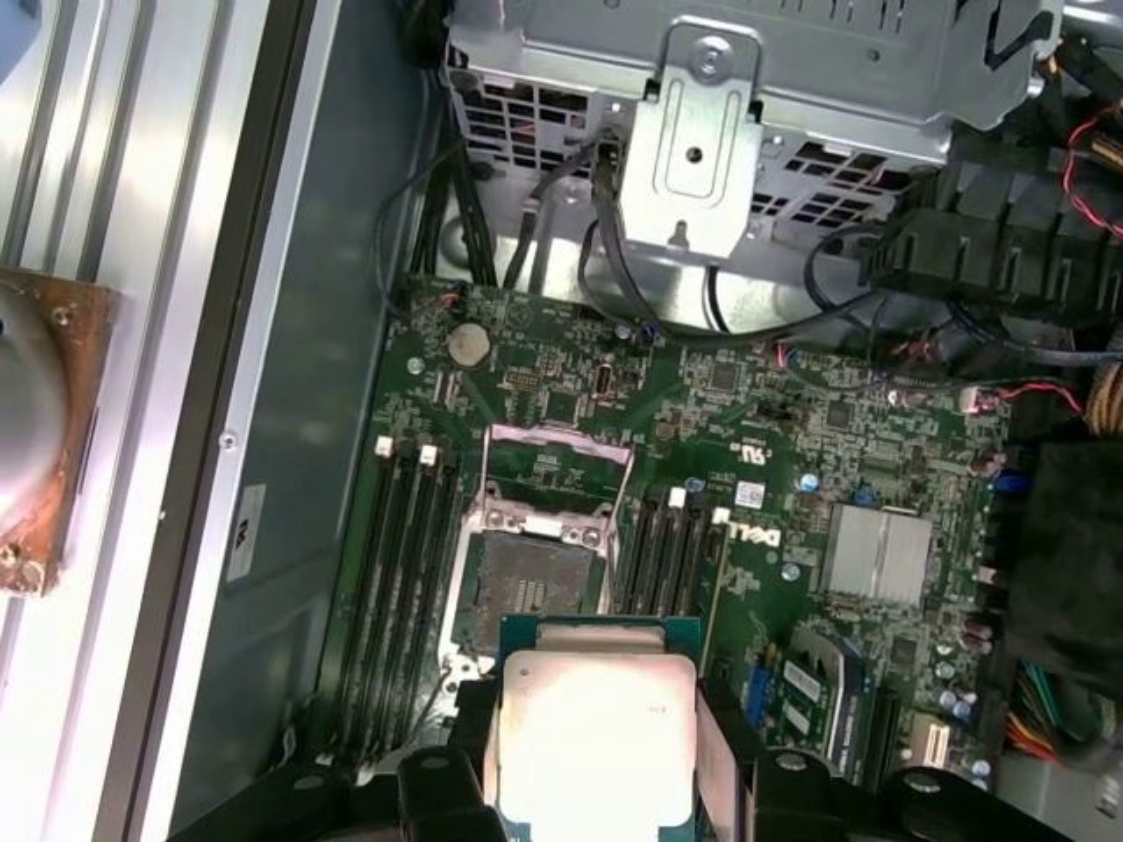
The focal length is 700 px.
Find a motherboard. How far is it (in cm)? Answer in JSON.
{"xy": [567, 463], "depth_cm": 33.2}
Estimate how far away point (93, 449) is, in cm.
34.9
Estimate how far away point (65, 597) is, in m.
0.346
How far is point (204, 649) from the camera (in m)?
0.181
